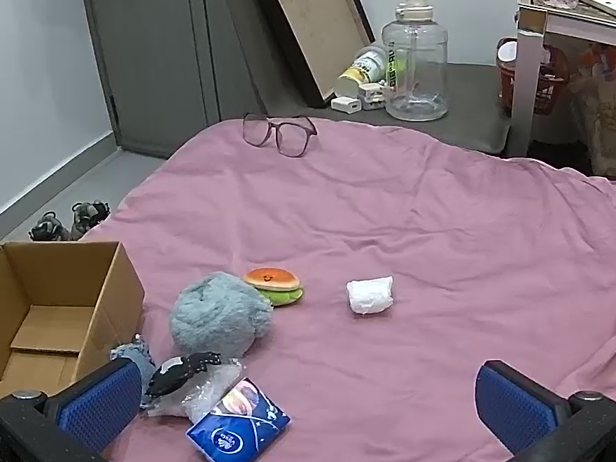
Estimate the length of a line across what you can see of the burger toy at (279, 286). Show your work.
Actual size ≈ 5.5 cm
Opposite edges: (258, 268), (298, 302)
Apparent size = sqrt((298 - 258)^2 + (302 - 268)^2) = 52 px
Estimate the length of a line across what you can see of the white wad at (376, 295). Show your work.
Actual size ≈ 4.4 cm
Opposite edges: (348, 299), (392, 294)
Apparent size = sqrt((392 - 348)^2 + (299 - 294)^2) = 44 px
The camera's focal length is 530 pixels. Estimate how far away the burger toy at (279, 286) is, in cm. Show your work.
Depth = focal length * actual size / apparent size = 530 * 5.5 / 52 = 56.1 cm
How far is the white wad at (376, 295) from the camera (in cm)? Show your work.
Depth = focal length * actual size / apparent size = 530 * 4.4 / 44 = 53.0 cm
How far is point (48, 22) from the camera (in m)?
1.455
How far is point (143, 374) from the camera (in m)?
0.450
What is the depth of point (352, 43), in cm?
116.0
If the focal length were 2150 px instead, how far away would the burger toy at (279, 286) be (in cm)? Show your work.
Depth = focal length * actual size / apparent size = 2150 * 5.5 / 52 = 227.4 cm
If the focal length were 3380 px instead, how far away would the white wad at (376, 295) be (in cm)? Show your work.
Depth = focal length * actual size / apparent size = 3380 * 4.4 / 44 = 338.0 cm
